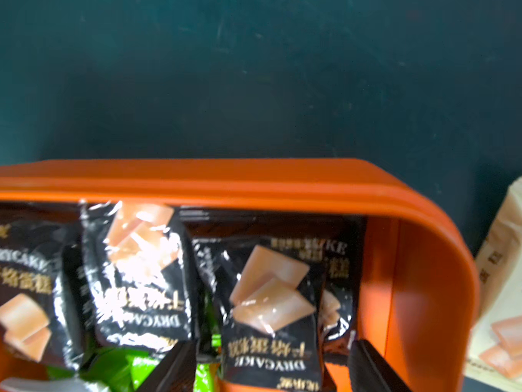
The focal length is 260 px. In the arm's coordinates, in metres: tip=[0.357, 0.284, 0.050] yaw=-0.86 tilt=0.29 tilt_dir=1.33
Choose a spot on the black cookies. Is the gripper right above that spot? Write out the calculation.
Black cookies: pixel (272, 306)
Spot straight below the gripper: (275, 358)
Gap right in the picture ≈ -0.002 m
Gap up in the picture ≈ 0.021 m
Picture right, in the arm's axes = (cos(yaw), sin(yaw)) = (cos(-0.86), sin(-0.86)) = (0.652, -0.758)
Picture up, in the arm's axes = (-sin(yaw), cos(yaw)) = (0.758, 0.652)
Move = gap right * picture right + gap up * picture up = -0.002 * (0.652, -0.758) + 0.021 * (0.758, 0.652) = (0.015, 0.015) m
Goal = tip + move = (0.357, 0.284) + (0.015, 0.015) = (0.372, 0.299) m
Distance to move = sqrt(0.015^2 + 0.015^2) = 0.021 m
Lined up (within 0.02 m)? 0.021 >= 0.02, so no
